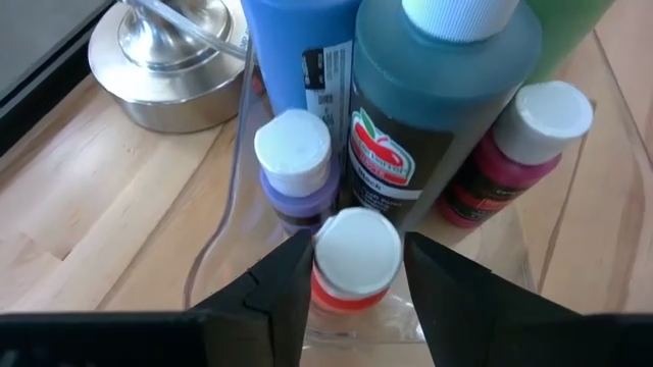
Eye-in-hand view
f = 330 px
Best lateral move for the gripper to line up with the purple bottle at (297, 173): left.
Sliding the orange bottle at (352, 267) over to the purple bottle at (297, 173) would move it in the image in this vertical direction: up.
